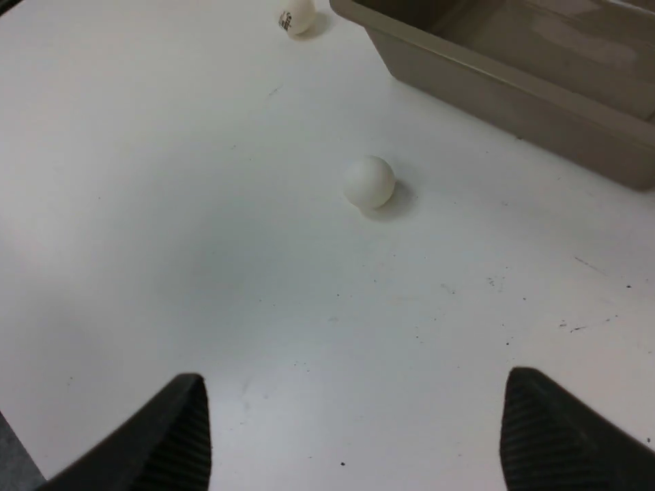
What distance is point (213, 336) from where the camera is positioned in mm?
449

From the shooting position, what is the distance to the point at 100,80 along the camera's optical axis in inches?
25.37

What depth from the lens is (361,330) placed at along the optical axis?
42.5 cm

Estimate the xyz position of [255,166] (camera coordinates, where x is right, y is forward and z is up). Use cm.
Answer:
(-6.2, 53.2, 6.8)

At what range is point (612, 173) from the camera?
432 mm

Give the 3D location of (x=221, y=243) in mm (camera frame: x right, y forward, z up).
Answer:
(-85, 494, 1)

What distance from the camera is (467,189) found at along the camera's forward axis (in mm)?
469

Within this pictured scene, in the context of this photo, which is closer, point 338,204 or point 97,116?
point 338,204

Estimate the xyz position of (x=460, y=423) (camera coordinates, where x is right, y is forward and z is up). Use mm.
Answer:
(82, 376, -109)

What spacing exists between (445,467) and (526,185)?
214 mm

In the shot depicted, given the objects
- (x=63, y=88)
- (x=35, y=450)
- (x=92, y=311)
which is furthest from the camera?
(x=63, y=88)

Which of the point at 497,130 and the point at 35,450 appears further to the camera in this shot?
the point at 497,130

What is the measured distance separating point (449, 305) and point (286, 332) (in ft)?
0.38

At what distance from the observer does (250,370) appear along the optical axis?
0.43 meters

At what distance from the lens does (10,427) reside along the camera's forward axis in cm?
46.6

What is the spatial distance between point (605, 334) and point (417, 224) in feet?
0.49

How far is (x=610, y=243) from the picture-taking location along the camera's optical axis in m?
0.42

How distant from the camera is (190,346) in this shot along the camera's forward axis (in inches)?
17.67

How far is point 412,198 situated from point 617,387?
0.20m

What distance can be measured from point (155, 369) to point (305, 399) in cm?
11.6

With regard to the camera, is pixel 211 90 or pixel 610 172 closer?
pixel 610 172

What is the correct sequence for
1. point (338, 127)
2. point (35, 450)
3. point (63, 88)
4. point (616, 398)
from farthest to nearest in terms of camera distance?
point (63, 88), point (338, 127), point (35, 450), point (616, 398)
